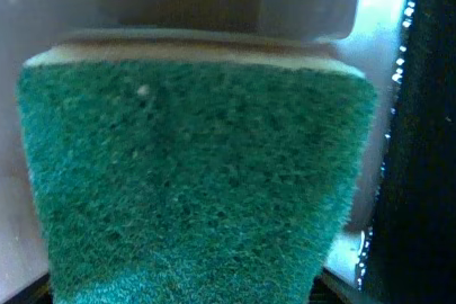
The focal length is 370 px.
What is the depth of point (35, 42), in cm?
8.0
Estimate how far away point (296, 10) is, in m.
0.078
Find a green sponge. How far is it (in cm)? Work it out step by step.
Location: (194, 157)
Edges: (36, 207), (349, 207)
Size in the image = 349 - 36 = 313 px
Actual size ≈ 5.5 cm
Depth = focal length × actual size / size in the image = 370 × 5.5 / 313 = 6.5 cm
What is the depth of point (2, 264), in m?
0.103
